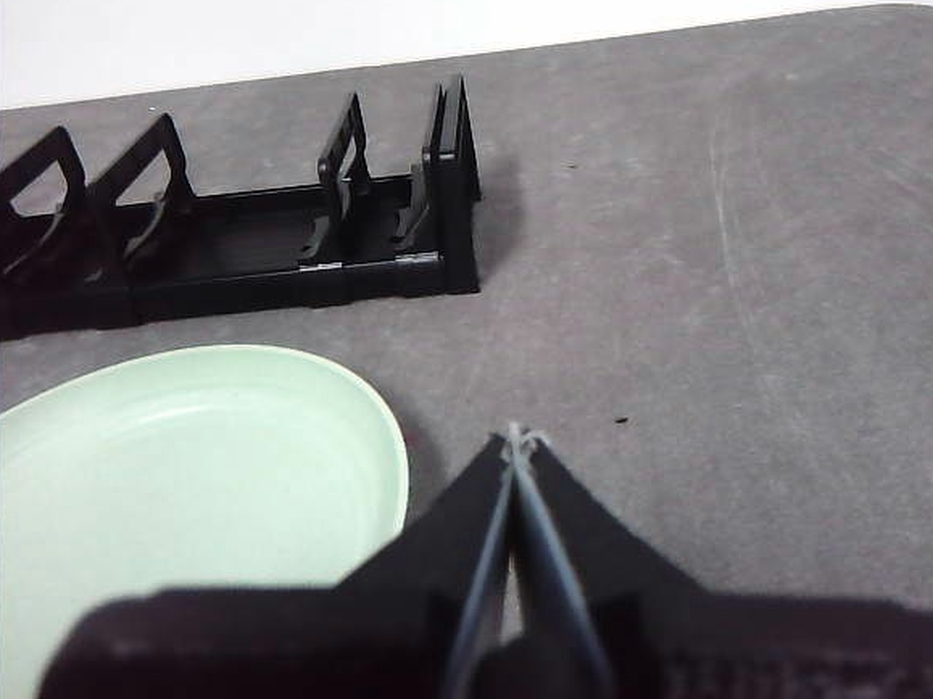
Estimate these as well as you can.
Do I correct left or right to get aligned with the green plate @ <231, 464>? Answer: Hmm, left.
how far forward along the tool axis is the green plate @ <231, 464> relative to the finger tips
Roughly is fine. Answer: I'd say 0.14 m.
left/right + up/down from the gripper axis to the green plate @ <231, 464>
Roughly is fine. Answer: You'd move 0.12 m left and 0.09 m down.
